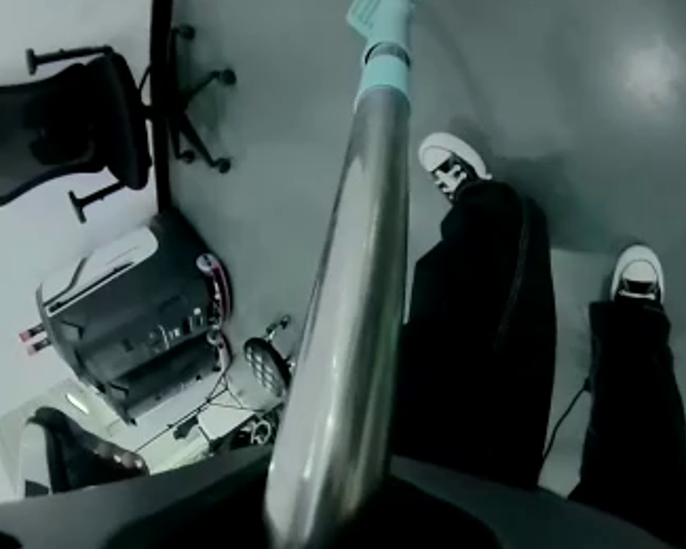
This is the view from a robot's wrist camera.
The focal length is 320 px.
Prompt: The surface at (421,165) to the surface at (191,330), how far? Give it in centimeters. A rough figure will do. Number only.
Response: 180

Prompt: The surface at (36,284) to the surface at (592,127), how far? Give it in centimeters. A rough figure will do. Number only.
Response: 254

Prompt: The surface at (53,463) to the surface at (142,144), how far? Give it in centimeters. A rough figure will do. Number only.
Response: 114

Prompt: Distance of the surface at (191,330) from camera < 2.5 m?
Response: Yes

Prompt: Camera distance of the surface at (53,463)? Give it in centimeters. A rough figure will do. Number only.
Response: 16

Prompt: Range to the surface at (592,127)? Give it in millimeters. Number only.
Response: 498

